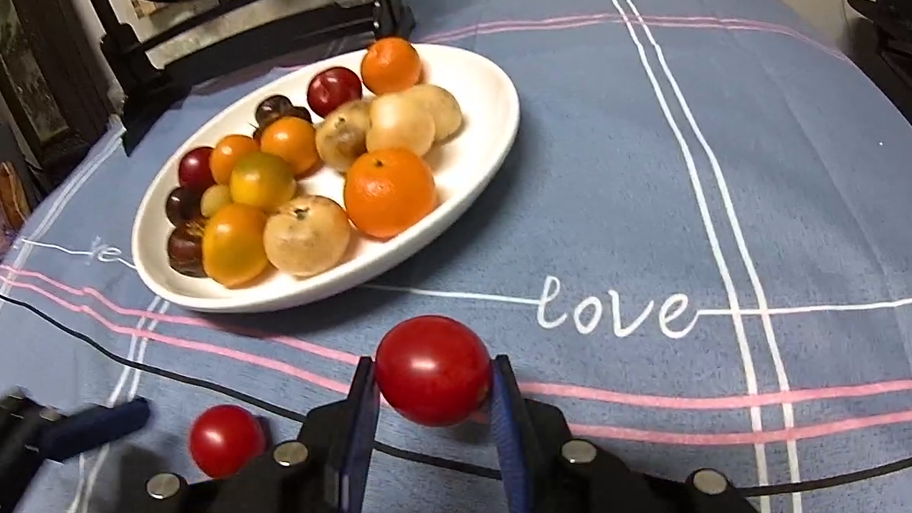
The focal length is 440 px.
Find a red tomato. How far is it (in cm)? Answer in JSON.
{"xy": [434, 380], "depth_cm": 10.2}
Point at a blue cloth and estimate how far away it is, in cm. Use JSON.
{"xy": [658, 192], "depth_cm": 19.2}
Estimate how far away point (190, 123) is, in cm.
39.8
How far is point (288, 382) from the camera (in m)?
0.178
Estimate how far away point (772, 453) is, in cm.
10.7
